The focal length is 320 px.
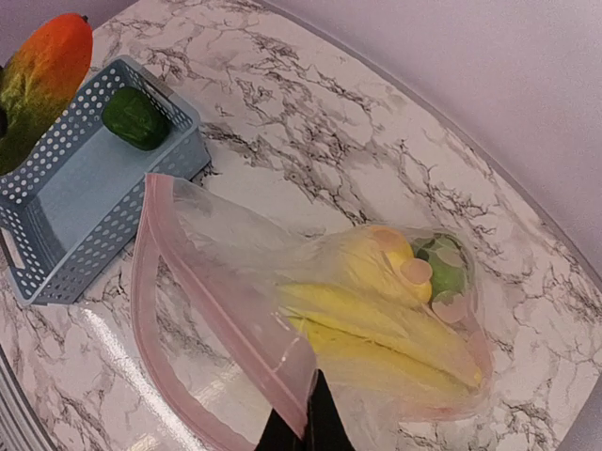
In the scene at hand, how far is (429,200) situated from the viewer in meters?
0.377

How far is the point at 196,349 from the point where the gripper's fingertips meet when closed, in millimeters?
280

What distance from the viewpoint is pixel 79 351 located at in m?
0.324

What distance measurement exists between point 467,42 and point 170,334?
49.6 centimetres

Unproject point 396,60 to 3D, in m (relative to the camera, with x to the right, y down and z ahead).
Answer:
(0.155, -0.244, 0.429)

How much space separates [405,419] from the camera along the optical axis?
29.4 cm

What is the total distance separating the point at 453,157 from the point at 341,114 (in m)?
0.164

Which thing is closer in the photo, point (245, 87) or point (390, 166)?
point (390, 166)

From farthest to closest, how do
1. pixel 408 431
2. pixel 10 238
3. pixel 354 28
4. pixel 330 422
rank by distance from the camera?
pixel 354 28 > pixel 10 238 > pixel 408 431 > pixel 330 422

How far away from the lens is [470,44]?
0.315m

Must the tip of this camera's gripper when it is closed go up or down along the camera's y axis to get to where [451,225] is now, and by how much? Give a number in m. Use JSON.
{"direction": "up", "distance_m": 0.049}

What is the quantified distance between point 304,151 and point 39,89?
31.0 cm

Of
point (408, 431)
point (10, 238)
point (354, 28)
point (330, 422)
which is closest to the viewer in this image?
point (330, 422)

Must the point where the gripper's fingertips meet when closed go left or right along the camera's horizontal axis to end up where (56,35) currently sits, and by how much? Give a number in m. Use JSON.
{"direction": "left", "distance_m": 0.142}

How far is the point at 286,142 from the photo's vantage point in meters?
0.407

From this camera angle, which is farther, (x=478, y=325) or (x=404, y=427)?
(x=478, y=325)

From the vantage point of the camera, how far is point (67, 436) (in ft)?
0.934

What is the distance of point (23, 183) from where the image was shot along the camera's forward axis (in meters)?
0.362

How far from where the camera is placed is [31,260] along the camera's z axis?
0.328 metres

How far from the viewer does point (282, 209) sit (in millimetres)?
377

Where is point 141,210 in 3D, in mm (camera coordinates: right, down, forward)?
(-172, -14, 340)

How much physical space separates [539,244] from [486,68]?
0.796ft

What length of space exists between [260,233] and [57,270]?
23.1 centimetres

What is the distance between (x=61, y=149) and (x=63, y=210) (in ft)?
0.307

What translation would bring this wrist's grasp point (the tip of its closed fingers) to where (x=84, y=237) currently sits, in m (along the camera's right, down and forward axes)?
(-0.217, -0.037, 0.194)

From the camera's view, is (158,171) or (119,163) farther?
(119,163)

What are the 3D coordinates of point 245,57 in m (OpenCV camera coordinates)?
(-0.074, -0.260, 0.463)
